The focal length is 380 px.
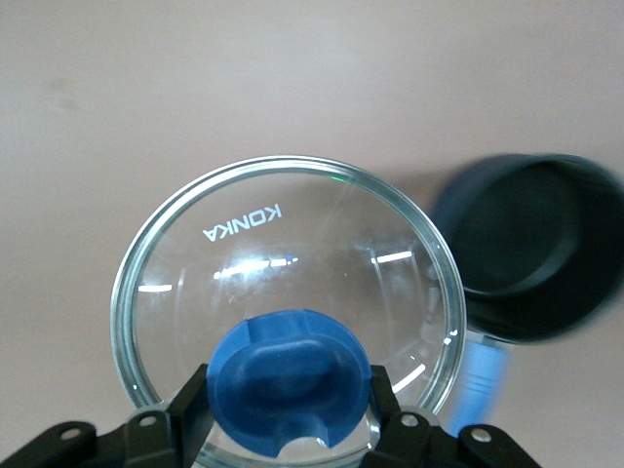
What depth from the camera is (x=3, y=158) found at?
403 mm

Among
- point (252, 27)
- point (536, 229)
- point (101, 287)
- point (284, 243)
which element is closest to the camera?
point (284, 243)

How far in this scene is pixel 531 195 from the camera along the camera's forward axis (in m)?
0.366

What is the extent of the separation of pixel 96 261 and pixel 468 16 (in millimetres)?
462

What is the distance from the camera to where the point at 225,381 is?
5.19 inches

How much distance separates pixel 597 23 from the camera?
1.100ft

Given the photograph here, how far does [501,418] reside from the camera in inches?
18.28

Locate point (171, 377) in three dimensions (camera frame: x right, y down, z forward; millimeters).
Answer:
(-76, 74, 199)

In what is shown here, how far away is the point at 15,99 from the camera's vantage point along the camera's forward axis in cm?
38.4

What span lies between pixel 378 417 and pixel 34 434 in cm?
60.4

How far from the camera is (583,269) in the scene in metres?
0.358

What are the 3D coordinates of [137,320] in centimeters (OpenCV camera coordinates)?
(-8.8, 4.1, 18.6)

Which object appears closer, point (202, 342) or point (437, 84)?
point (202, 342)

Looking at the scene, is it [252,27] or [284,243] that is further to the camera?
[252,27]

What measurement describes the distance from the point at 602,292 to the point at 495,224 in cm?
10.9

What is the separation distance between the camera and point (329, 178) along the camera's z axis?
17.8cm

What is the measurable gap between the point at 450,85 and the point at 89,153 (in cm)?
37.4
